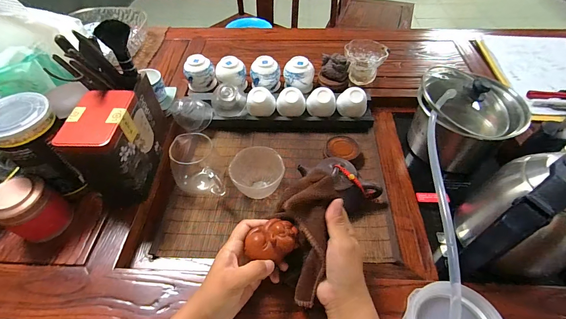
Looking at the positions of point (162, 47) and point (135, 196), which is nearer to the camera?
point (135, 196)

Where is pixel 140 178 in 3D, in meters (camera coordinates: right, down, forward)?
(-0.225, 0.031, 0.460)

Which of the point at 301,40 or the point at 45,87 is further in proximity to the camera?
the point at 301,40

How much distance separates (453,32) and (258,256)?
2.965 ft

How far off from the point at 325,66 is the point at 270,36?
0.891 ft

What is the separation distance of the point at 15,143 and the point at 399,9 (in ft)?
6.093

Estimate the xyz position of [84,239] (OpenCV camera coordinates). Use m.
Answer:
(-0.303, 0.121, 0.439)

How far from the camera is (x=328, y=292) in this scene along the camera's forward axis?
13.33 inches

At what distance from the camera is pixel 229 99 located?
0.577m

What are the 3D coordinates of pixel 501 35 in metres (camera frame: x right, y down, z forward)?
(0.620, -0.351, 0.840)

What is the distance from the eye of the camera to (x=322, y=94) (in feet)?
1.923

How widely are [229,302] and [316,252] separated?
112mm

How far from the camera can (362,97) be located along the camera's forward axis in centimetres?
58.4

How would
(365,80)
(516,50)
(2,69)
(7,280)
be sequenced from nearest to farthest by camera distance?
(7,280), (2,69), (365,80), (516,50)

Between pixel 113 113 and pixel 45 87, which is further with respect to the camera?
pixel 45 87

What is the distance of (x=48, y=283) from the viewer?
0.393 meters

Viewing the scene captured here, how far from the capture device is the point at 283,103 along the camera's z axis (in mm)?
599

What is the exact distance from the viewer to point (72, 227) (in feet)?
1.477

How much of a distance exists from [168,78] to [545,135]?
736 mm

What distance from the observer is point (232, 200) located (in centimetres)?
51.9

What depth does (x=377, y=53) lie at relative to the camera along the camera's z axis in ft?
2.155

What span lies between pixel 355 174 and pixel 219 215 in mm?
238

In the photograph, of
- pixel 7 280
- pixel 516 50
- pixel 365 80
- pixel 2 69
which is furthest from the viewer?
pixel 516 50
